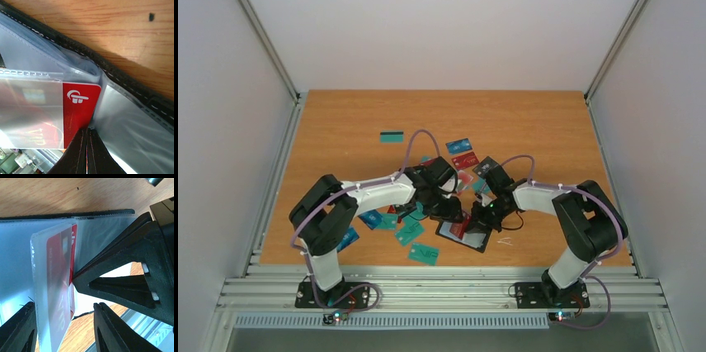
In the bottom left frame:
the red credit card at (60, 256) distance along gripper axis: 1.8 centimetres
